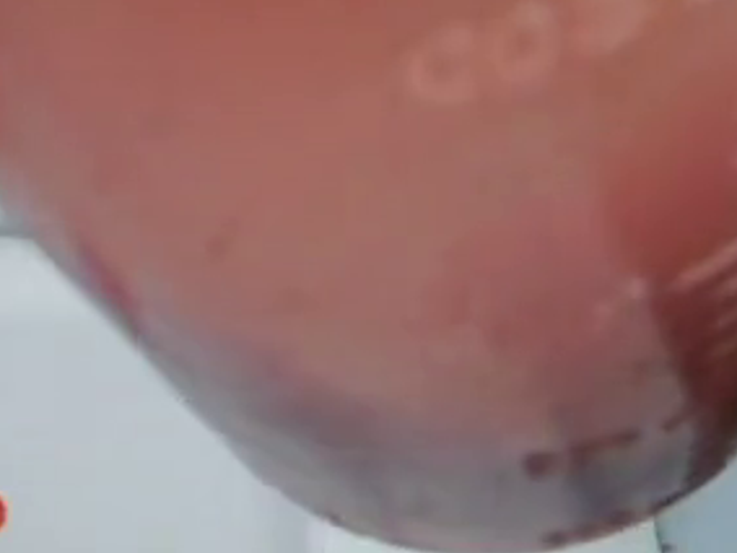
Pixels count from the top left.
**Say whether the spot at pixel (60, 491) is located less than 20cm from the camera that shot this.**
no

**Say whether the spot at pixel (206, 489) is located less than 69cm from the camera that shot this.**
yes

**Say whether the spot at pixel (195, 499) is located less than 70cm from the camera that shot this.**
yes

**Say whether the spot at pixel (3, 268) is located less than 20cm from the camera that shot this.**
no

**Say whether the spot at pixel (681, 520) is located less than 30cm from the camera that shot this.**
no

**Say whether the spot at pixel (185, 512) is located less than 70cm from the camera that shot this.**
yes

